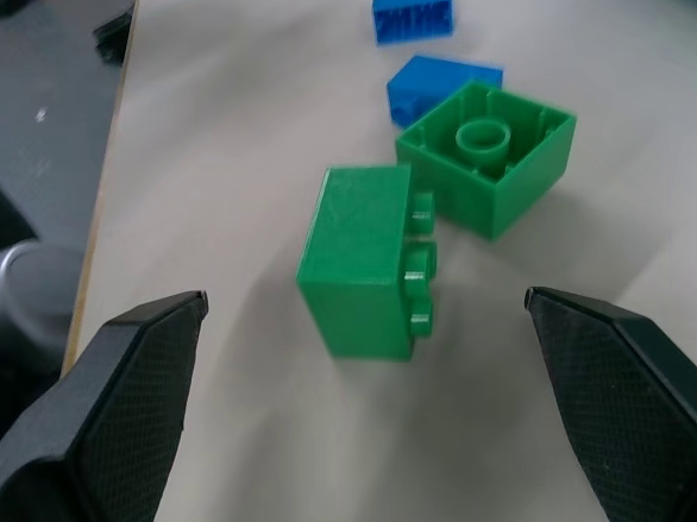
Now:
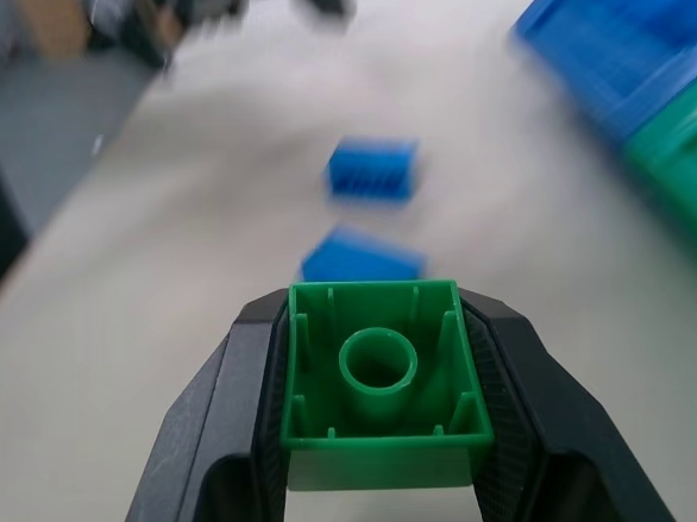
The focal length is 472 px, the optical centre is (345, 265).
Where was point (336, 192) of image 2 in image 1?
[382, 36]
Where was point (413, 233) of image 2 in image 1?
[469, 53]
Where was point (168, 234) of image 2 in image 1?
[232, 110]
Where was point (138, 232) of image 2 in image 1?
[202, 115]
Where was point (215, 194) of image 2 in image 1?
[261, 69]
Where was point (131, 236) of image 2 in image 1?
[196, 120]
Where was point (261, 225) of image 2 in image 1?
[320, 82]
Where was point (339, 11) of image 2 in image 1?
out of view
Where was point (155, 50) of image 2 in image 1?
out of view
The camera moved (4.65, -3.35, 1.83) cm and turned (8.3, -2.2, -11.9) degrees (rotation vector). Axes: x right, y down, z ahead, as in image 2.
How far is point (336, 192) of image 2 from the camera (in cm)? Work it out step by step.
Match in image 1: (382, 36)
Lens distortion: small
Without the rotation = (382, 36) rotated by (-8.3, 2.2, 11.9) degrees = (435, 127)
Shift in x = 435 − 336 = 99 px
Pixels from centre = 435 − 345 = 90 px
Depth = (focal length × move right − pixels from centre × move ahead) ÷ shift = (472 × 4.65 − 90 × 1.83) ÷ 99 = (2194.8 − 164.7) ÷ 99 = 2030.1 ÷ 99 = 20.5 cm
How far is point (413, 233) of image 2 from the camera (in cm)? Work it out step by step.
Match in image 1: (469, 53)
Lens distortion: small
Without the rotation = (469, 53) rotated by (-8.3, 2.2, 11.9) degrees = (515, 158)
Shift in x = 515 − 413 = 102 px
Pixels from centre = 515 − 345 = 170 px
Depth = (focal length × move right − pixels from centre × move ahead) ÷ shift = (472 × 4.65 − 170 × 1.83) ÷ 102 = (2194.8 − 311.1) ÷ 102 = 1883.7 ÷ 102 = 18.5 cm
